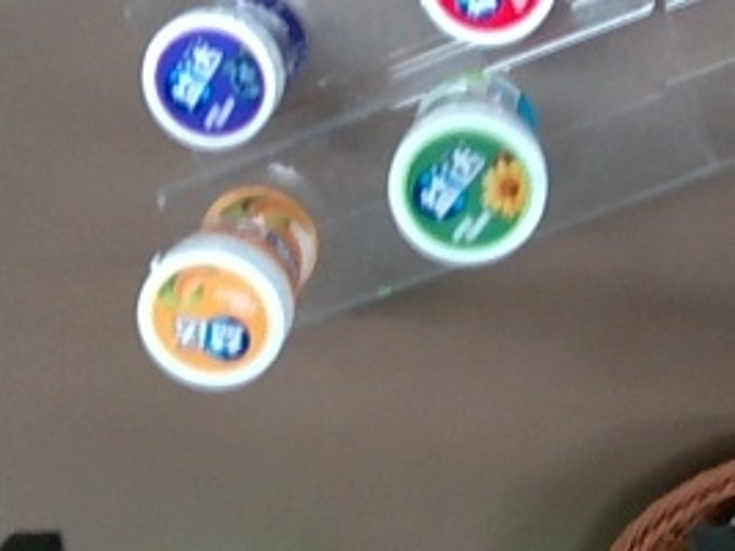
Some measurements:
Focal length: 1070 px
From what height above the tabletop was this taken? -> The camera is at 585 millimeters.
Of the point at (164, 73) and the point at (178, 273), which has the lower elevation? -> It's the point at (164, 73).
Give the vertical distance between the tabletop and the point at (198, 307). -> Its height is 233 millimeters.
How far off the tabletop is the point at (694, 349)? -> It's 0 millimeters up.
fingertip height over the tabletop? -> The tips are 452 millimeters up.
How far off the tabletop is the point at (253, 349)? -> It's 232 millimeters up.
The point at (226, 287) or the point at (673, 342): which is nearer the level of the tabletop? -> It's the point at (673, 342).
